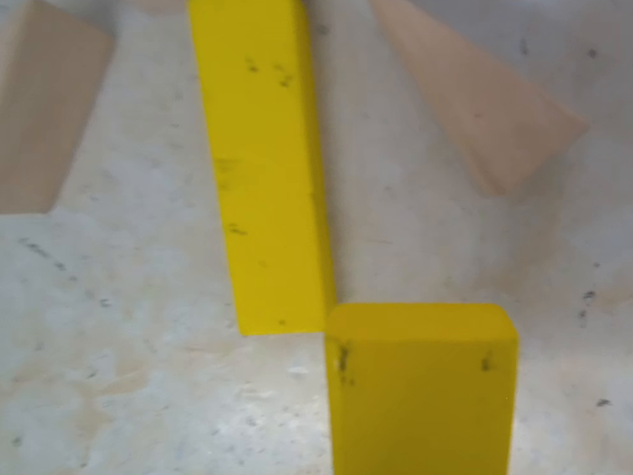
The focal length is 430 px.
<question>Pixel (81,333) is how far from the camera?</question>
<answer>17.7 centimeters</answer>
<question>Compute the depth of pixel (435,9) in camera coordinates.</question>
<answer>12.9 centimeters</answer>
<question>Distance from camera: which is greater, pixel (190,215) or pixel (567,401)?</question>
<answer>Pixel (190,215)</answer>
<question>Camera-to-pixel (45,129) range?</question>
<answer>15.4 centimeters</answer>
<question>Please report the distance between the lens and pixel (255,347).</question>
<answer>15.9 centimeters</answer>
